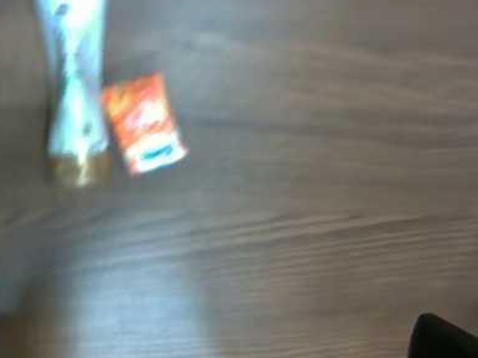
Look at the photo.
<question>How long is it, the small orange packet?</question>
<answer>7.4 centimeters</answer>
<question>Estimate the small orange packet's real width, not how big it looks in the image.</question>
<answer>4.9 centimeters</answer>
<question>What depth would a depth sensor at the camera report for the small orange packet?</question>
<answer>33.3 centimeters</answer>
